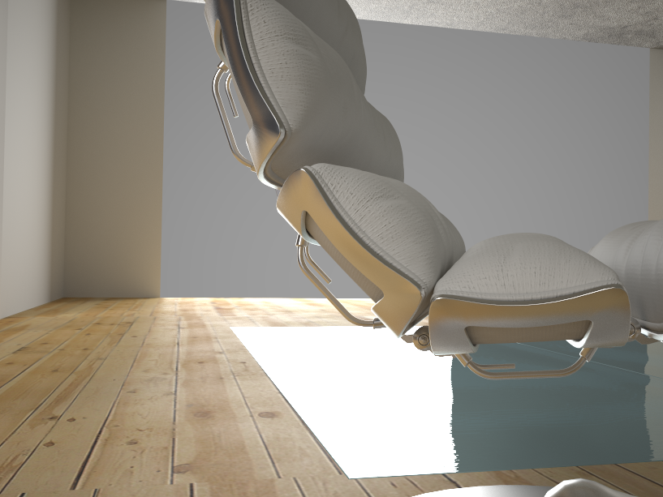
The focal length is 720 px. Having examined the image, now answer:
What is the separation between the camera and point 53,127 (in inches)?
202

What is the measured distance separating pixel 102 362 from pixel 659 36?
20.2 feet

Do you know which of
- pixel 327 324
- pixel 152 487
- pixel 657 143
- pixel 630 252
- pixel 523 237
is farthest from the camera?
pixel 657 143

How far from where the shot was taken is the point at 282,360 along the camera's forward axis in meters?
2.32

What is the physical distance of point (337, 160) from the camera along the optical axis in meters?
0.62

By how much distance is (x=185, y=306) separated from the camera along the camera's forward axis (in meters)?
4.92

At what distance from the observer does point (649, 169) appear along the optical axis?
6.89m

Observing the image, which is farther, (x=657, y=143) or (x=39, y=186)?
(x=657, y=143)

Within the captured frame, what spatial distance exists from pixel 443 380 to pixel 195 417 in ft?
2.50

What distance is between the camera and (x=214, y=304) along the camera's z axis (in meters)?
5.14

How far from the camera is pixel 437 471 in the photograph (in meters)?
1.11

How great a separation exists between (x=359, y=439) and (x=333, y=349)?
4.29 ft

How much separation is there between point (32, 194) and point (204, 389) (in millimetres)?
3126

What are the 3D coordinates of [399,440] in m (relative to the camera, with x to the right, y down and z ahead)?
(0.12, 0.35, 1.30)

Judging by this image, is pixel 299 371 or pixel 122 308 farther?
pixel 122 308

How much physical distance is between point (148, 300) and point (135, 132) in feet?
4.60

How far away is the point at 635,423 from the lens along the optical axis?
145 cm

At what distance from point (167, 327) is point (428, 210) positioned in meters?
2.98

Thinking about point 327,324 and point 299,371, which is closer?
point 299,371

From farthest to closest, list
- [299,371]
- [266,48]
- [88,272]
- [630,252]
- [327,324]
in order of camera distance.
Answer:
[88,272] → [327,324] → [299,371] → [630,252] → [266,48]

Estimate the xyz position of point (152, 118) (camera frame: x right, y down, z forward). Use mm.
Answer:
(-1462, -1059, 5919)

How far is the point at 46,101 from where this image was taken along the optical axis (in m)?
4.86

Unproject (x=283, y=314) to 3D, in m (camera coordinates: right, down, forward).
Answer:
(-0.29, 0.39, 4.31)
